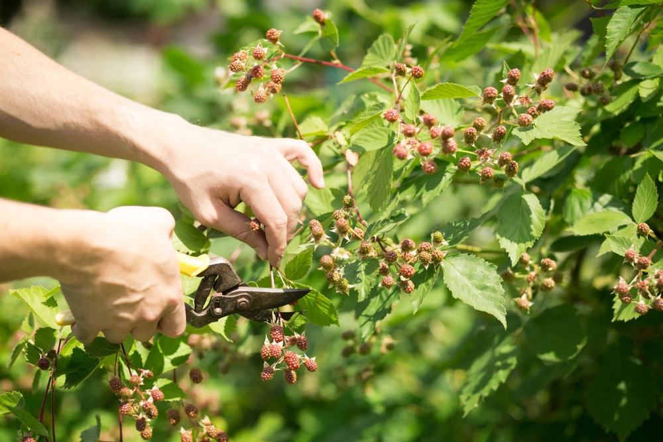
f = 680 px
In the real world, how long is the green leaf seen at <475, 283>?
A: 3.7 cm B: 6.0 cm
B
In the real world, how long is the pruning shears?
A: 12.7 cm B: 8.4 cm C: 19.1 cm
C
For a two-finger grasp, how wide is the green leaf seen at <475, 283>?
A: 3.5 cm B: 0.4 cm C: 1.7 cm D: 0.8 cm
A
